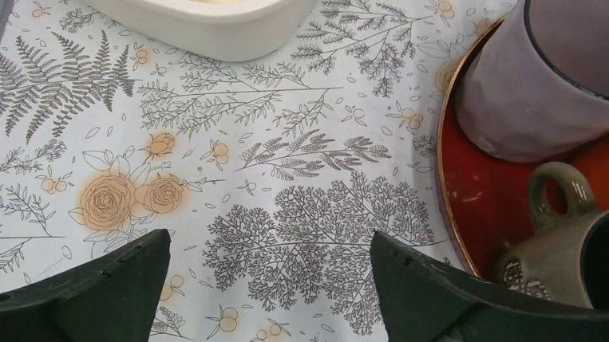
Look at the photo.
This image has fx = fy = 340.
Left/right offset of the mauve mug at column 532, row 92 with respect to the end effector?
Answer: 13.7 cm to the right to line up with the mauve mug at column 532, row 92.
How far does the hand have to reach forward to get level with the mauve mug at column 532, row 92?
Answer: Looks like 7.3 cm.
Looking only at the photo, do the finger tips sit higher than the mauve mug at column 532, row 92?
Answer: No.
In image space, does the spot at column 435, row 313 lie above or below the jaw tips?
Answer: In the image, the spot at column 435, row 313 is below the jaw tips.
